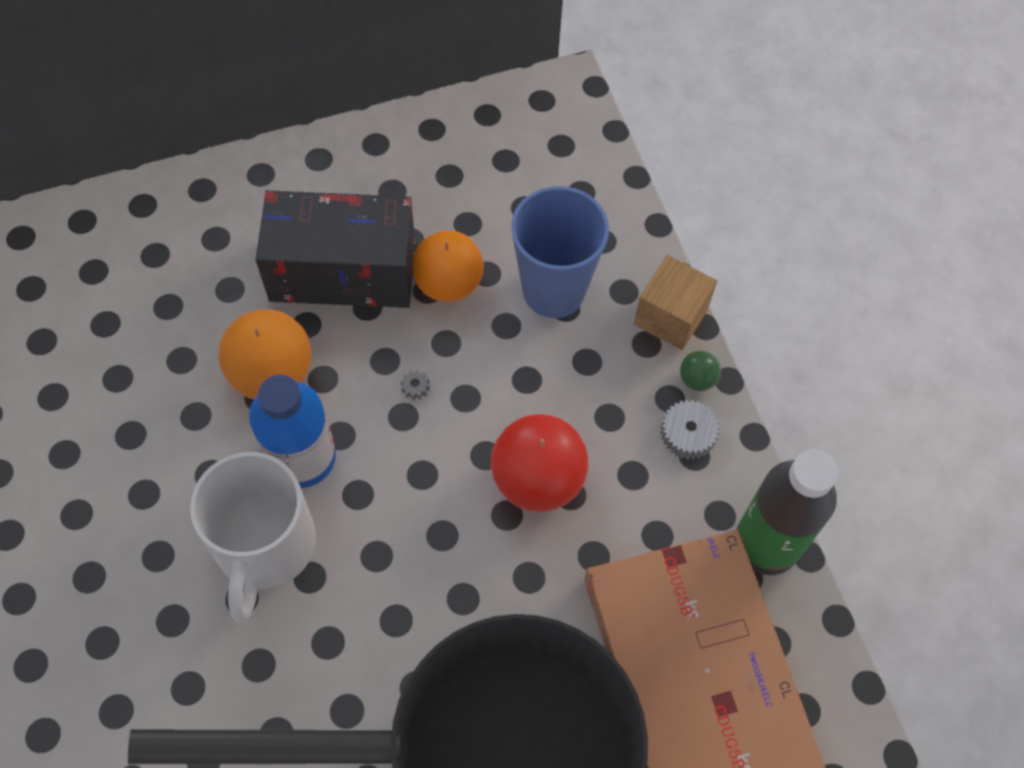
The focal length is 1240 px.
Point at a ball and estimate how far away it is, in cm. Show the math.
Pixel: (700, 370)
Opposite edges: (680, 370), (720, 370)
Size in pixels = 720 - 680 = 40 px
Actual size ≈ 3.2 cm
Depth = focal length · actual size / size in pixels = 1240 · 3.2 / 40 = 99.2 cm
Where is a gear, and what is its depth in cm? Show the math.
Pixel: (693, 421)
Opposite edges: (663, 419), (716, 440)
Size in pixels = √((716 - 663)² + (440 - 419)²) = 57 px
Actual size ≈ 4.6 cm
Depth = focal length · actual size / size in pixels = 1240 · 4.6 / 57 = 100.1 cm
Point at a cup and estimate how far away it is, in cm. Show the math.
Pixel: (558, 241)
Opposite edges: (529, 306), (575, 189)
Size in pixels = √((575 - 529)² + (306 - 189)²) = 126 px
Actual size ≈ 10.8 cm
Depth = focal length · actual size / size in pixels = 1240 · 10.8 / 126 = 106.3 cm
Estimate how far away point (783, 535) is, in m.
0.883
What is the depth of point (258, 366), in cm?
96.8
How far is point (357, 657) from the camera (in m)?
0.934
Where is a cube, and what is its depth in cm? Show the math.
Pixel: (674, 302)
Opposite edges: (656, 336), (692, 267)
Size in pixels = √((692 - 656)² + (336 - 267)²) = 78 px
Actual size ≈ 6.5 cm
Depth = focal length · actual size / size in pixels = 1240 · 6.5 / 78 = 103.3 cm
